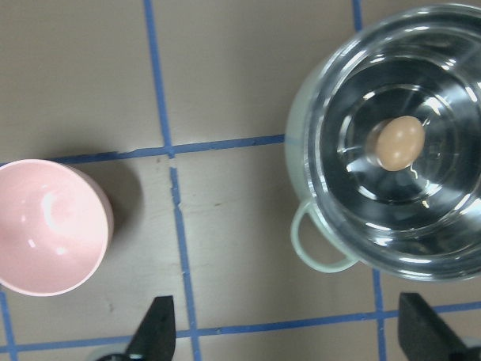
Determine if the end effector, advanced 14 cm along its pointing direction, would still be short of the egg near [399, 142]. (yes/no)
Yes

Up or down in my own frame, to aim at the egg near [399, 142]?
Up, as the camera sees it.

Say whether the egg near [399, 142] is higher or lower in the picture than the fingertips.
The egg near [399, 142] is higher in the picture.

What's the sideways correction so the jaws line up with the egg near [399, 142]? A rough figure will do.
Approximately 14 cm right.

